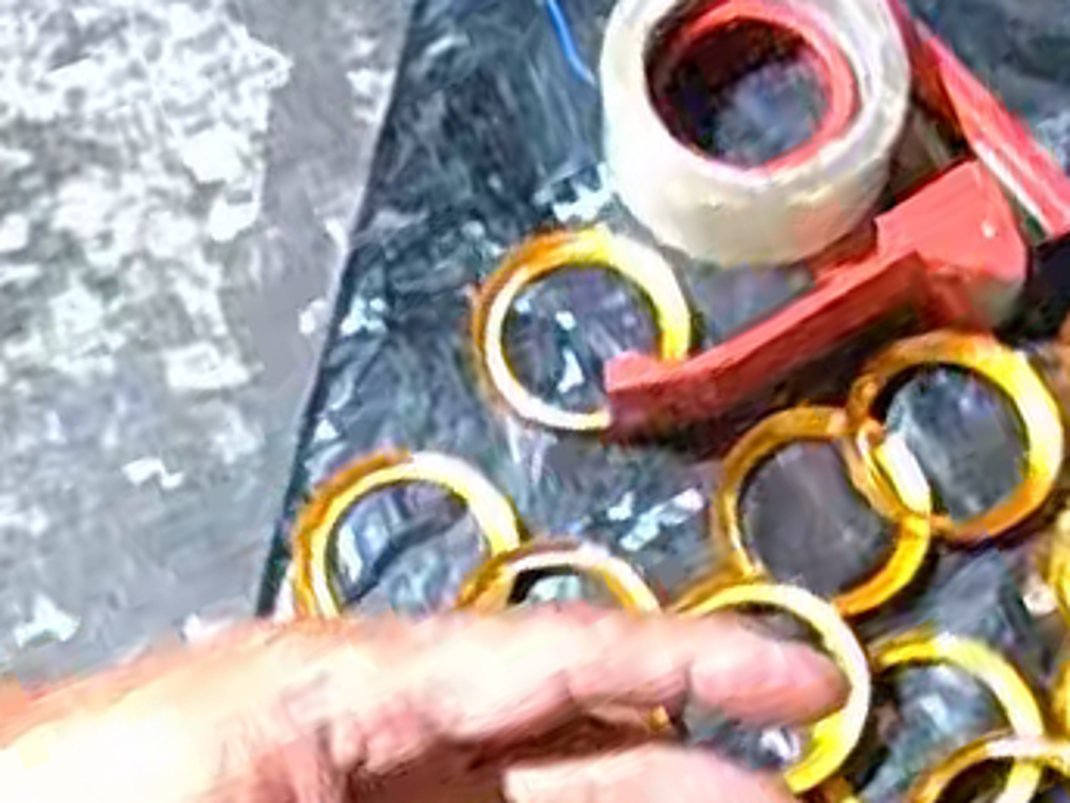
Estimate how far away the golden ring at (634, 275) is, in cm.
68.0
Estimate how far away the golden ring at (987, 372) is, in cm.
66.4
